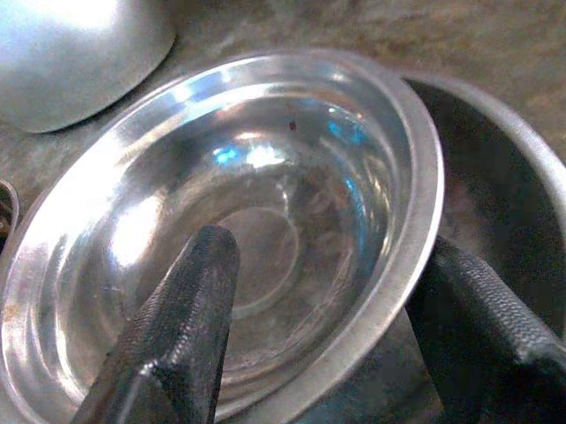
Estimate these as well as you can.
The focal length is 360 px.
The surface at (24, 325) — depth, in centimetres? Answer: 12.8 centimetres
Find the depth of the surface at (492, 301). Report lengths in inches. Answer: 2.5 inches
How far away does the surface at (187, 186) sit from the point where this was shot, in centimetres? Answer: 17.4 centimetres
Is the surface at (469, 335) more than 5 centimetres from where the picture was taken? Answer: yes
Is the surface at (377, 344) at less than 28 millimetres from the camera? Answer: no
